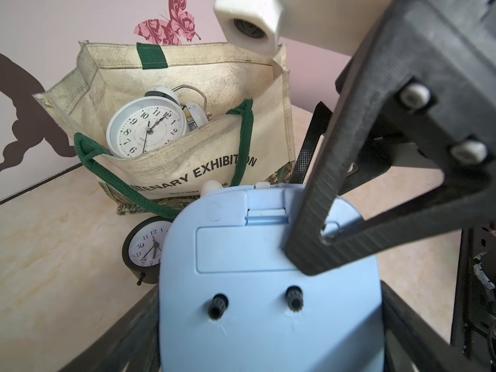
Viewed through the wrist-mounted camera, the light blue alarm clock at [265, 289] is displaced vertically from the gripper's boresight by 1.9 centimeters up.
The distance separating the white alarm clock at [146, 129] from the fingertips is 27.4 centimeters.
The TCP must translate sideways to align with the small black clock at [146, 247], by 17.9 centimeters to the left.
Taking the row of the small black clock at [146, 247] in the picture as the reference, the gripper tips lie below it.
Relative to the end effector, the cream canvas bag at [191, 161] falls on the left.
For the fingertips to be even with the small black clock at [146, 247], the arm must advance 17.2 centimeters.
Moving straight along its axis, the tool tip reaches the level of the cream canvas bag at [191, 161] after 16.3 centimeters.
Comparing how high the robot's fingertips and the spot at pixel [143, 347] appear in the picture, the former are higher.
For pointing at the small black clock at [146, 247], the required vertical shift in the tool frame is down.
